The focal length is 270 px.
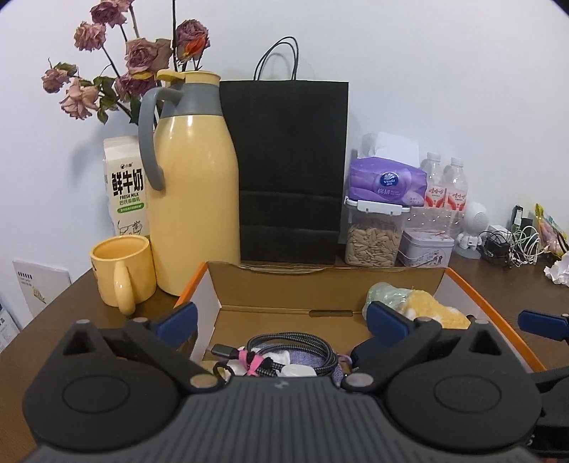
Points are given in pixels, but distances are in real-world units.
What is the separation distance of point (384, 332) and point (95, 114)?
0.75 metres

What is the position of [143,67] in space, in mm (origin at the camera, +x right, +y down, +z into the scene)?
(-205, -252, 293)

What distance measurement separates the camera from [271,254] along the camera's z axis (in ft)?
1.59

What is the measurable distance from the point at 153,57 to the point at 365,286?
0.44 m

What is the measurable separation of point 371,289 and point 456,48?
2.030ft

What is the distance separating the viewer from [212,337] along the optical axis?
282 mm

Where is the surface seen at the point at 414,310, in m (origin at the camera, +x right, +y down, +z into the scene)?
(0.123, 0.067, 0.220)

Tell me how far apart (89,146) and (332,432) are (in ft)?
2.51

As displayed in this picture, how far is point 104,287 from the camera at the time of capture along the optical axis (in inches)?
11.89

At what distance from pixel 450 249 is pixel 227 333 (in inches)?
17.39

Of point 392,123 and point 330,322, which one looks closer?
point 330,322

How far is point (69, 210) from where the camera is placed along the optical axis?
0.59 meters

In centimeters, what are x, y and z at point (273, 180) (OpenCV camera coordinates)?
(-1.6, -10.0, 45.0)

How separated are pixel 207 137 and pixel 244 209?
0.17 m

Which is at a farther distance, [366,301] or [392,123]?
[392,123]

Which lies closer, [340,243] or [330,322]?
[330,322]

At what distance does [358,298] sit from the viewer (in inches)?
12.97

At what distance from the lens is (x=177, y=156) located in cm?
29.4

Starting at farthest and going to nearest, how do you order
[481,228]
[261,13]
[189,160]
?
[481,228]
[261,13]
[189,160]

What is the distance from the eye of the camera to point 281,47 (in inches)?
17.78

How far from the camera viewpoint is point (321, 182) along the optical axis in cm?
44.0

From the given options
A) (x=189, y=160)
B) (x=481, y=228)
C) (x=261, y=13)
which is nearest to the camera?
(x=189, y=160)

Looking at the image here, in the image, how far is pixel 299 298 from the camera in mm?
329
